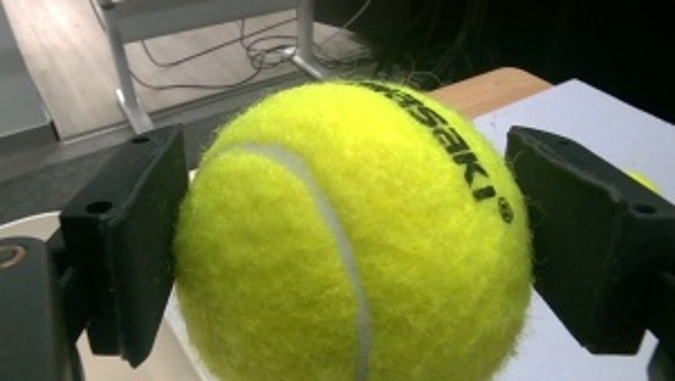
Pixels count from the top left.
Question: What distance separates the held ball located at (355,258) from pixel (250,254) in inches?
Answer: 0.7 in

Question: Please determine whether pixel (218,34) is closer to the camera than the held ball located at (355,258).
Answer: no

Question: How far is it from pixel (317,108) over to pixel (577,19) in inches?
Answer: 61.6 in

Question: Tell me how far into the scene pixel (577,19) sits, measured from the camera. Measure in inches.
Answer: 55.8 in

